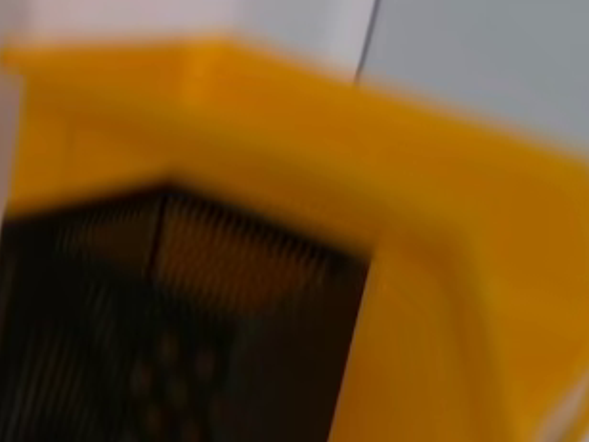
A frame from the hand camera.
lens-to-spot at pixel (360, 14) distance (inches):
30
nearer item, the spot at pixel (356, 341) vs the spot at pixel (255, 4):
spot at pixel (356, 341)
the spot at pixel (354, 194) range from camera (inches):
14
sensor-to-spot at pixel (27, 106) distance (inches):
16
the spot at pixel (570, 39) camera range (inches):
29
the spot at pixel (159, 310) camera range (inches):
11
